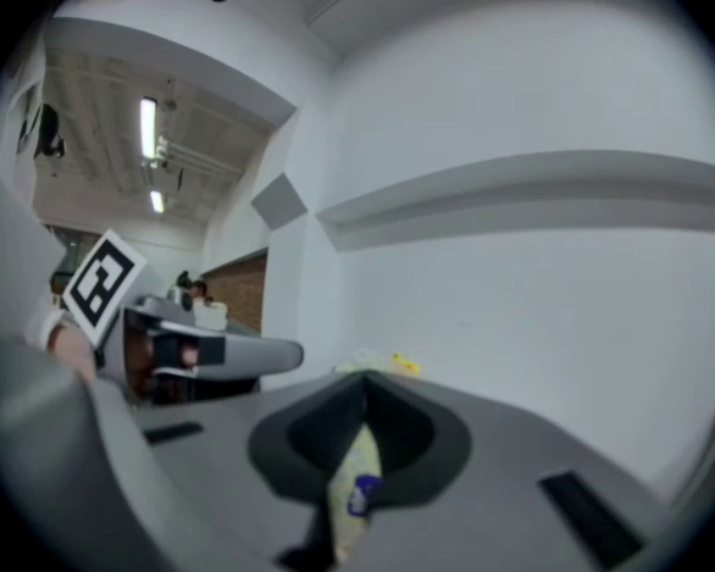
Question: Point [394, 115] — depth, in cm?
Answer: 53.4

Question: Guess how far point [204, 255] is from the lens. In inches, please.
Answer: 145.5

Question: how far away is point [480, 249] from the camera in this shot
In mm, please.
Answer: 475

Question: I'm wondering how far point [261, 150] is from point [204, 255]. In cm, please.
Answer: 332.7

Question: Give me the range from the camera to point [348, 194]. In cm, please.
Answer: 63.1

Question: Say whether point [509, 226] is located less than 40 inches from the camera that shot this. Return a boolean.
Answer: true

